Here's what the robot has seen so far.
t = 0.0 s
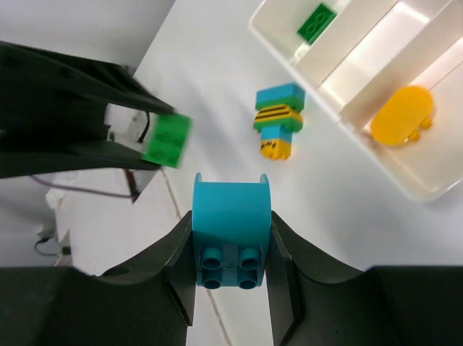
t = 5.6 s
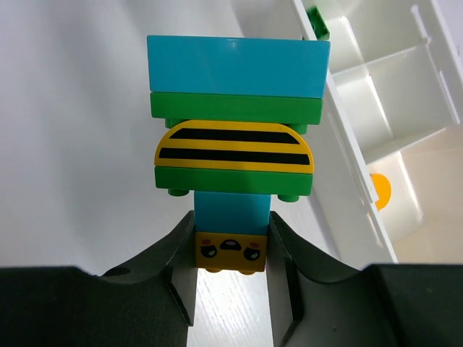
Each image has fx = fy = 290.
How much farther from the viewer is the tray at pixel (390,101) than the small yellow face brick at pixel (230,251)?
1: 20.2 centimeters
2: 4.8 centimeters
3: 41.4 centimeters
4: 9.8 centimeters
1: 20.2 centimeters

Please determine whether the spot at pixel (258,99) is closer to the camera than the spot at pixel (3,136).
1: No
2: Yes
2: Yes

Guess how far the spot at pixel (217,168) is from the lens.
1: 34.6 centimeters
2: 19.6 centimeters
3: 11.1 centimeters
3: 11.1 centimeters

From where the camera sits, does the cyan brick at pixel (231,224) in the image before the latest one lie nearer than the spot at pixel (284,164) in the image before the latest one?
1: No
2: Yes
2: Yes

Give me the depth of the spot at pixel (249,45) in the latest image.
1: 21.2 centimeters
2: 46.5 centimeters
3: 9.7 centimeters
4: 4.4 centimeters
3: 9.7 centimeters

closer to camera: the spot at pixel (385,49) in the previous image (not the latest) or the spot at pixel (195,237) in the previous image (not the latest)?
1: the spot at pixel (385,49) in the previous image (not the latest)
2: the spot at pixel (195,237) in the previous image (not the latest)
2: the spot at pixel (195,237) in the previous image (not the latest)

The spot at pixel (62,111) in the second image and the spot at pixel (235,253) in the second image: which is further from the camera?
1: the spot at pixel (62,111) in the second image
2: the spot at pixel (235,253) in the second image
1: the spot at pixel (62,111) in the second image

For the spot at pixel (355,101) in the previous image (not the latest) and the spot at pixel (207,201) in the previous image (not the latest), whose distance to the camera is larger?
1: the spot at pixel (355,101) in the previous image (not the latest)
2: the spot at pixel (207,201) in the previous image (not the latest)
1: the spot at pixel (355,101) in the previous image (not the latest)

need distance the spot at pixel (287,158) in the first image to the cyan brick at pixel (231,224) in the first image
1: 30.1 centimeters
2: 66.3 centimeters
1: 30.1 centimeters

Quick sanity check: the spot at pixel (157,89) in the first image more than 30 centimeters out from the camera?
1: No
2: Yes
2: Yes

